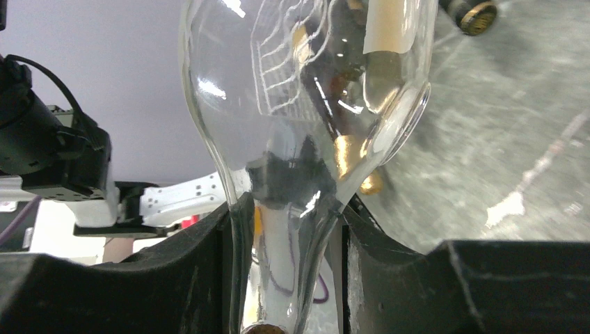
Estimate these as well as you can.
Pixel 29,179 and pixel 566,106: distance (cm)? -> 44.8 centimeters.
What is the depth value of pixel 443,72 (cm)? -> 32.2 centimeters.
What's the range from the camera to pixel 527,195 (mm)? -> 244 millimeters.
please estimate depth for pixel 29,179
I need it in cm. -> 26.7 centimeters.
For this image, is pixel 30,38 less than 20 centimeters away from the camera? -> No.
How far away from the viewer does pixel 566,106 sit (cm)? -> 22.4 centimeters.
